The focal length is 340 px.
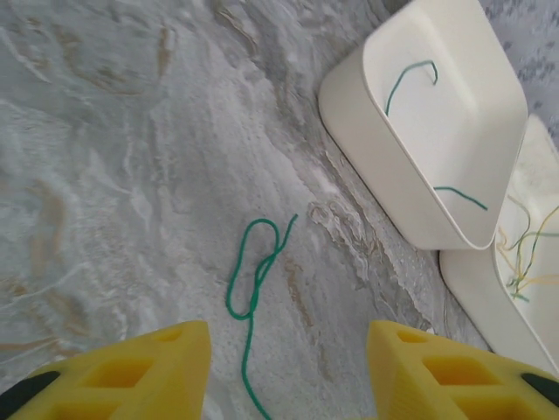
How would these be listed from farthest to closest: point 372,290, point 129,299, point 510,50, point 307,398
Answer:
point 510,50, point 372,290, point 307,398, point 129,299

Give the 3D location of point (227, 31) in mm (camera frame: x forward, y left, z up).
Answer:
(315, 52, 166)

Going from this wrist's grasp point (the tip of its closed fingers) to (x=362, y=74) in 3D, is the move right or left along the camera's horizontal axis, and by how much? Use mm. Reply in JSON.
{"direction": "right", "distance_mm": 67}

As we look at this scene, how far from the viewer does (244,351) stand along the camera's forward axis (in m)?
0.263

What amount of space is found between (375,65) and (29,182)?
399mm

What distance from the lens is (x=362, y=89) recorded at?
0.300m

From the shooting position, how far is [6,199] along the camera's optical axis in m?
0.196

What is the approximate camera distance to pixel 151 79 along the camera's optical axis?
0.263m

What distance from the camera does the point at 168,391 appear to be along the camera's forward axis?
6.4 centimetres

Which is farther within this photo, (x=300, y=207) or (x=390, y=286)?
(x=390, y=286)

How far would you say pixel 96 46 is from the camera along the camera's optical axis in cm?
24.3

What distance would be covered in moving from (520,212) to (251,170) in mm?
567

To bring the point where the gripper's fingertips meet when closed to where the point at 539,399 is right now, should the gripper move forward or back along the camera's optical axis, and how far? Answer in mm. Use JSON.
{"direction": "back", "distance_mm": 37}

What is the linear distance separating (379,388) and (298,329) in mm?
221

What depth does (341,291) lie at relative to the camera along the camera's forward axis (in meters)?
0.334

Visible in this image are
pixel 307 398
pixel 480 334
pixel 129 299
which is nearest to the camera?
pixel 129 299

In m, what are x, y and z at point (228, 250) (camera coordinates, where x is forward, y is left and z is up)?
(0.273, 0.044, -0.032)

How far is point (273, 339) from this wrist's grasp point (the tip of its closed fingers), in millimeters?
200

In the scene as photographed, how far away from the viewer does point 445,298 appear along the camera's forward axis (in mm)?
436

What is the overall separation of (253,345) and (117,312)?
105mm

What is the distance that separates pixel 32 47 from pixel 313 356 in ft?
1.017

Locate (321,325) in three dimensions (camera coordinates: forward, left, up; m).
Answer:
(0.312, -0.035, -0.104)

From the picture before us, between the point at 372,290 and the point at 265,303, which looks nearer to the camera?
the point at 265,303

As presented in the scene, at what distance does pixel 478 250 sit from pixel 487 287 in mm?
42

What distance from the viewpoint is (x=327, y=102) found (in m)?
0.342

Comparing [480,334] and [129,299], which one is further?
[480,334]

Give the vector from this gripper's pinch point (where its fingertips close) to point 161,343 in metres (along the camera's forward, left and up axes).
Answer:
(-0.017, 0.029, 0.005)
